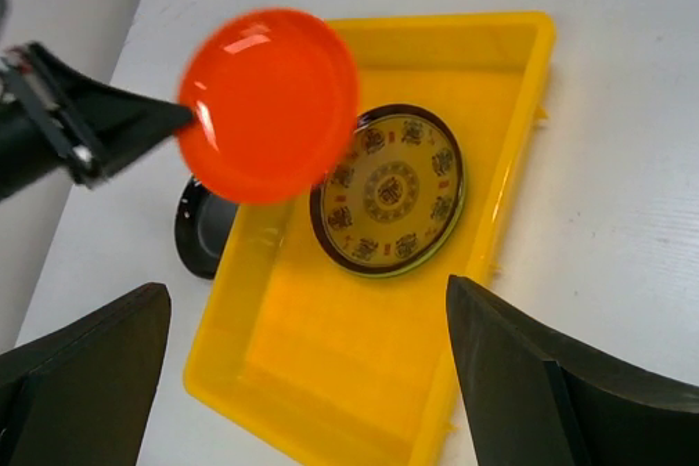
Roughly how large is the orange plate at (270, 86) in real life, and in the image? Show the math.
True size ≈ 14.5 cm
Edges: (267, 10), (267, 201)
Size in pixels = 201 - 10 = 191 px
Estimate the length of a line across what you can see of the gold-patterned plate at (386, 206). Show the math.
True size ≈ 14.7 cm
Edges: (345, 267), (440, 120)
Size in pixels = √((440 - 345)² + (267 - 120)²) = 175 px
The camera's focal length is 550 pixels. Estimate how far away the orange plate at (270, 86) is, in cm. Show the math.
Distance = focal length · true size / size in pixels = 550 · 14.5 / 191 = 41.8 cm
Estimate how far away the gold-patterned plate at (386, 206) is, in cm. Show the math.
Distance = focal length · true size / size in pixels = 550 · 14.7 / 175 = 46.2 cm
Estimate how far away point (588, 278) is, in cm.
38.3
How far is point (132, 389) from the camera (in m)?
0.120
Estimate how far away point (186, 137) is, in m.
0.420
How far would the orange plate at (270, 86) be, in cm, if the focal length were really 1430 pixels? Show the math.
Distance = focal length · true size / size in pixels = 1430 · 14.5 / 191 = 108.6 cm
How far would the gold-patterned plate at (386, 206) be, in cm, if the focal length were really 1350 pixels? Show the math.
Distance = focal length · true size / size in pixels = 1350 · 14.7 / 175 = 113.4 cm
